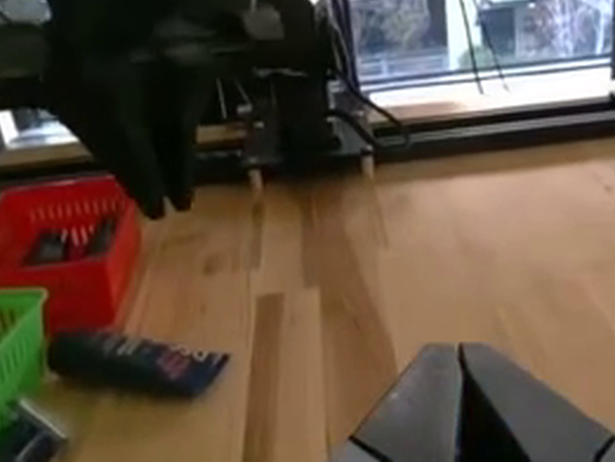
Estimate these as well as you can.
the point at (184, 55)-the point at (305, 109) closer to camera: point at (184, 55)
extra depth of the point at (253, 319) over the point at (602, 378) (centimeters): 11
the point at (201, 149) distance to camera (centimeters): 80
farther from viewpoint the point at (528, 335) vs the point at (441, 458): point at (528, 335)
